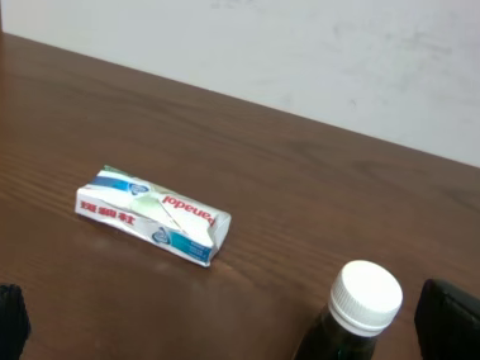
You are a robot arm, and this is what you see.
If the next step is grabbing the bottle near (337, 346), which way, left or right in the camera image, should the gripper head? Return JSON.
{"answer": "right"}
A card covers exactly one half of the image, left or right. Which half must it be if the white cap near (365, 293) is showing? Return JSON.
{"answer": "left"}
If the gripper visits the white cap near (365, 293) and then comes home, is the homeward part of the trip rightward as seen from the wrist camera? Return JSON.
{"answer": "no"}
